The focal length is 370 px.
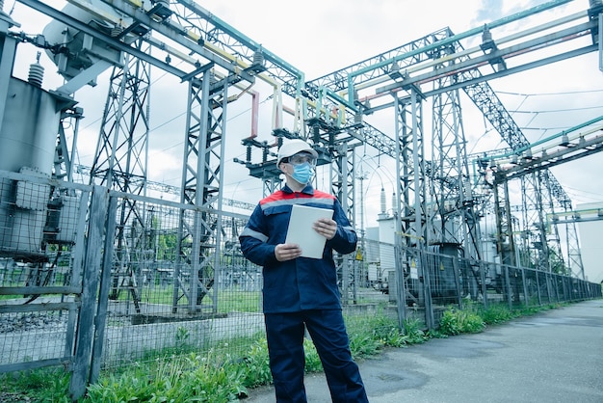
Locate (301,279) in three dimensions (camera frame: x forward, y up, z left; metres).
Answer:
(2.41, -0.50, 0.00)

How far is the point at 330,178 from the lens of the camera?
15.8m

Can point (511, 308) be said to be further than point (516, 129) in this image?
No

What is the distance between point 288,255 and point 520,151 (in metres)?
24.3

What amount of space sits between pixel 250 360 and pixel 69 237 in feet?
7.64

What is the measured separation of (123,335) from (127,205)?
146 cm

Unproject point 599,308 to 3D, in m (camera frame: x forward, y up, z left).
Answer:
(18.91, -5.38, -15.06)

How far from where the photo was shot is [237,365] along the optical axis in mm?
3967

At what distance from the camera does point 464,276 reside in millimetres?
10242

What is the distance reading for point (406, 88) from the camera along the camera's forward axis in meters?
12.0

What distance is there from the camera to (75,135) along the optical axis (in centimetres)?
1048

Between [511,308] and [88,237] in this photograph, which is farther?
[511,308]

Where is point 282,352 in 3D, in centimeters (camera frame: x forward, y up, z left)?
(236, -95, 12)

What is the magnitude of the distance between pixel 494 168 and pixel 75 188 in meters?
24.5

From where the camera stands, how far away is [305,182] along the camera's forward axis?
2.73 m

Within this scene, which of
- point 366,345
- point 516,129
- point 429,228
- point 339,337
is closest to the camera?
point 339,337

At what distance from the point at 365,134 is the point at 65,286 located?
22.2m

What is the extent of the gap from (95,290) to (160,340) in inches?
36.4

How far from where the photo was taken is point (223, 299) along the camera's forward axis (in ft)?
14.5

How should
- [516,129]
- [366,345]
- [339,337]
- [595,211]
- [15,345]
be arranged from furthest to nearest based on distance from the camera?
[595,211]
[516,129]
[366,345]
[15,345]
[339,337]

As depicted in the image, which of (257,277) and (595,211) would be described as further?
(595,211)

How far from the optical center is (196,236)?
171 inches

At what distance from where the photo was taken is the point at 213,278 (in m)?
4.51
